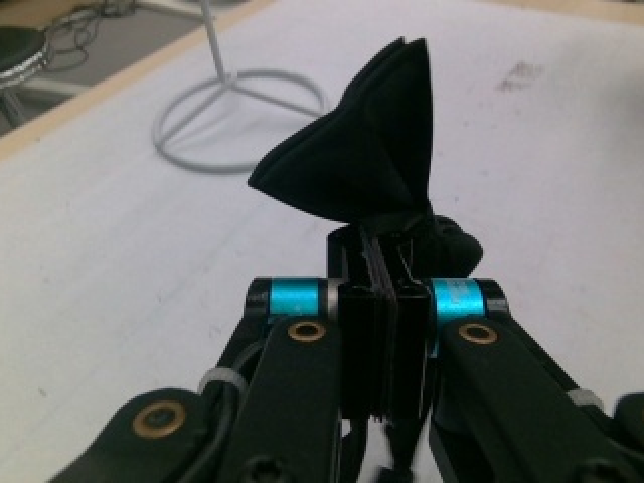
Taking depth into account, point <417, 101> and point <339, 75> are 292 mm apart.
The estimated depth of point <632, 379> from the camera is 184 mm.
Taking point <204, 331> as the reference, point <568, 101> is farther away by 112 mm.
